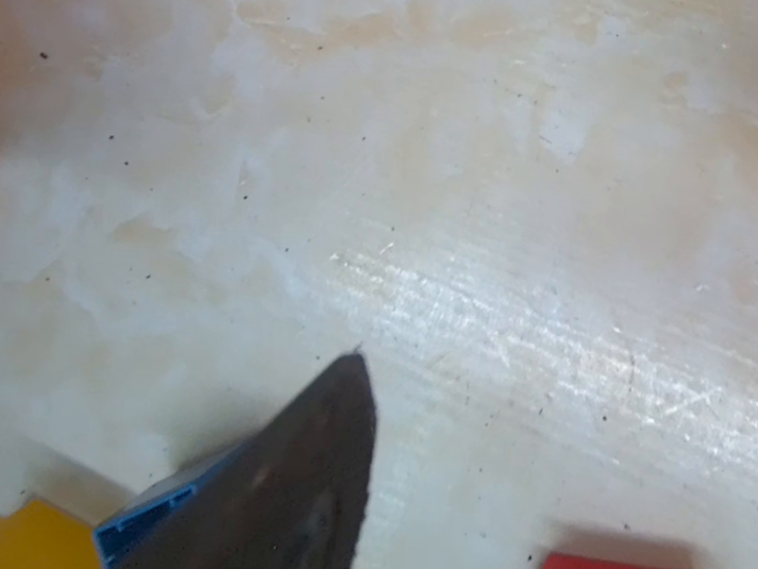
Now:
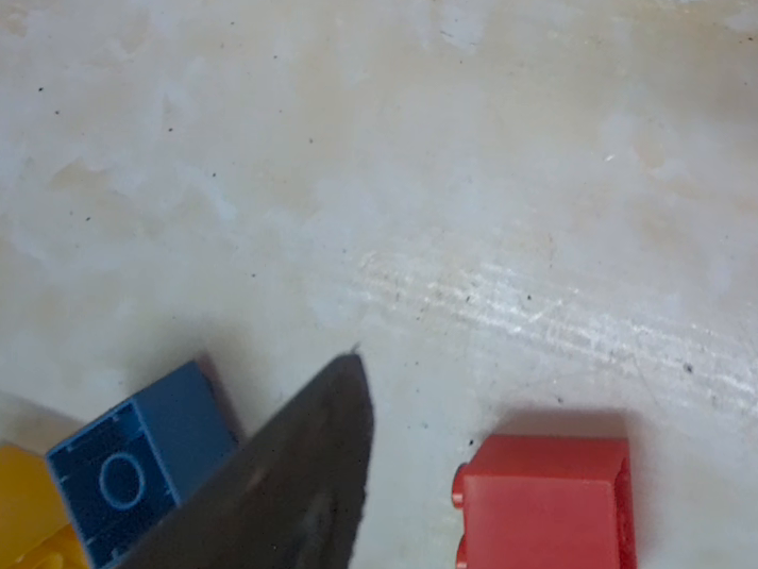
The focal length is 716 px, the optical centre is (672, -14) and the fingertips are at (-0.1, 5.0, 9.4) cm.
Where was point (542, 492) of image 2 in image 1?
out of view
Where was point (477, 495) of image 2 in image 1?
out of view
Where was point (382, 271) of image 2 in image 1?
[453, 372]
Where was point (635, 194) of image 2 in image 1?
[724, 328]
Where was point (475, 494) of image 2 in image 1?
out of view
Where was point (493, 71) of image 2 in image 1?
[590, 184]
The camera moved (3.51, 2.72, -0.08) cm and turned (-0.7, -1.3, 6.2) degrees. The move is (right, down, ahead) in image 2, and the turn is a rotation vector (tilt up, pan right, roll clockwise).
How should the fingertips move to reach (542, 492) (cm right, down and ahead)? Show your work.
In image 1: out of view, so can't triangulate
Depth ≈ 16.9 cm
Right of the camera ≈ -3.1 cm
Down from the camera ≈ 11.2 cm
Offset = (right, down, depth) − fingertips = (-3.1, 11.2, 16.9) − (-0.1, 5.0, 9.4) = (-3.0, 6.2, 7.5) cm
Between the fingers? no
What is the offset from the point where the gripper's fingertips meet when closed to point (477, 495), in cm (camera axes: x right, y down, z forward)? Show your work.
In image 1: out of view, so can't triangulate
Depth ≈ 17.2 cm
Right of the camera ≈ -4.7 cm
Down from the camera ≈ 11.5 cm
Offset = (right, down, depth) − fingertips = (-4.7, 11.5, 17.2) − (-0.1, 5.0, 9.4) = (-4.6, 6.5, 7.8) cm
Between the fingers? no
